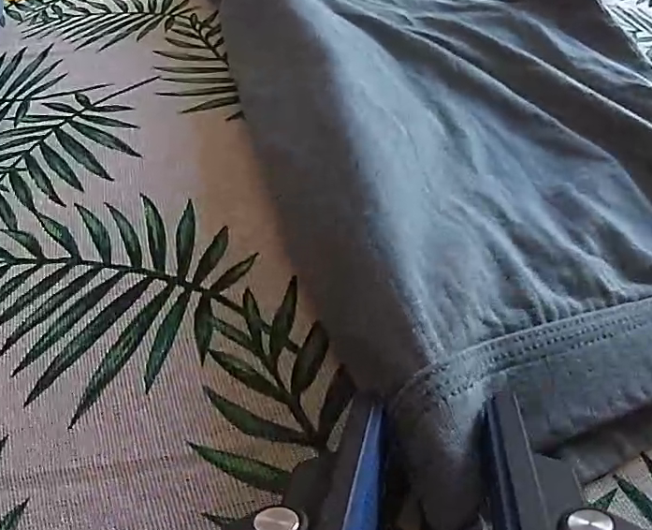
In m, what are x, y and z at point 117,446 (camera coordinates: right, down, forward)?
(-0.049, 0.040, 0.123)

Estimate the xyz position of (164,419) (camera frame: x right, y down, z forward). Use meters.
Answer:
(-0.039, 0.035, 0.128)

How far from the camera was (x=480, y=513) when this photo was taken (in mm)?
104

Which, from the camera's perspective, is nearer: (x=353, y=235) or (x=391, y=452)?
(x=391, y=452)

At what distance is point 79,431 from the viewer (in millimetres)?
125

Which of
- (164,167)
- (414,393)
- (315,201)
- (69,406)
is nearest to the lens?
(414,393)

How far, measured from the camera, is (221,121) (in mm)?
212

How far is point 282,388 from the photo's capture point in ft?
0.443

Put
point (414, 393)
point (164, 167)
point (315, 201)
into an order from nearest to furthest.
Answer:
point (414, 393) → point (315, 201) → point (164, 167)

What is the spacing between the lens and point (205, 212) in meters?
0.177

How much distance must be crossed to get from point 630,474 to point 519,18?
0.234 metres

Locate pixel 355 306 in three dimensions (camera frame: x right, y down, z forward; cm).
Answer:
(0.7, 0.9, 12.9)

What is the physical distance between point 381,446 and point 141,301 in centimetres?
8.1

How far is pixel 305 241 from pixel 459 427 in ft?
0.217

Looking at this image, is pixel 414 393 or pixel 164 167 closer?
pixel 414 393

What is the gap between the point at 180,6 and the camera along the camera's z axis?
293 millimetres

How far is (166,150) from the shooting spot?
0.199 m

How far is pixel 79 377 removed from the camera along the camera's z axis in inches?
5.32

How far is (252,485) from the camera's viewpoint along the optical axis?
118 mm

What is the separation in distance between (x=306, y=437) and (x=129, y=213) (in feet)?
0.308

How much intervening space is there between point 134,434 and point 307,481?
0.054m

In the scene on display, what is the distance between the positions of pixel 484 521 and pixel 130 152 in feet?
0.540

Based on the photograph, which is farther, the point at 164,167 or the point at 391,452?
the point at 164,167
